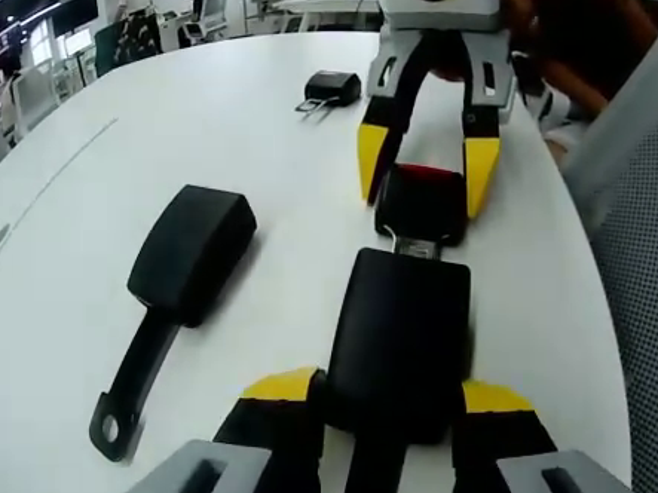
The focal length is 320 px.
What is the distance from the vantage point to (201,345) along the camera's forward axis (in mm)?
140

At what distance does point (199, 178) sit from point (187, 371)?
150 millimetres

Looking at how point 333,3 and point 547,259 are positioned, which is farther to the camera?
point 333,3

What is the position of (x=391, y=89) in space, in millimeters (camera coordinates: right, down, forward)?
(38, -103, 185)

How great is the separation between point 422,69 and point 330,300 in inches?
6.72

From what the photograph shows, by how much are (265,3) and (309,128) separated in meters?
3.985

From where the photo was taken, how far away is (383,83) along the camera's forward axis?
0.630 ft

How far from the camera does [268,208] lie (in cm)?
19.8

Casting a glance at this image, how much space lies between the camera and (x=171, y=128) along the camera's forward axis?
29.9 cm

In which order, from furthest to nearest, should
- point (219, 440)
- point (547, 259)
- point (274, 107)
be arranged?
point (274, 107)
point (547, 259)
point (219, 440)

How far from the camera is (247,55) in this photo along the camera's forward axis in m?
0.478

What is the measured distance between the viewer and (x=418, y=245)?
0.524 feet

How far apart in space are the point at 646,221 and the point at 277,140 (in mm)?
293

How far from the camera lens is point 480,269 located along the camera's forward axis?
154 millimetres

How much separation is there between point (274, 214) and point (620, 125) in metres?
0.270

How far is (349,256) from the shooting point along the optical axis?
0.549ft

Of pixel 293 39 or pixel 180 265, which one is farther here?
pixel 293 39

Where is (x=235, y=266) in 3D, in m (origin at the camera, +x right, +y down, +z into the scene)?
(-0.052, 0.011, 0.169)

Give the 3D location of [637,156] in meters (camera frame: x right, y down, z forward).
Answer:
(0.219, -0.063, 0.136)

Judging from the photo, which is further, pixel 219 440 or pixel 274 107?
pixel 274 107

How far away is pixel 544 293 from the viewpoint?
139 mm

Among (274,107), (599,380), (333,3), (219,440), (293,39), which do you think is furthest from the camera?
(333,3)

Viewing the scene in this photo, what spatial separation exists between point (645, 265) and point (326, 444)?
0.703 ft
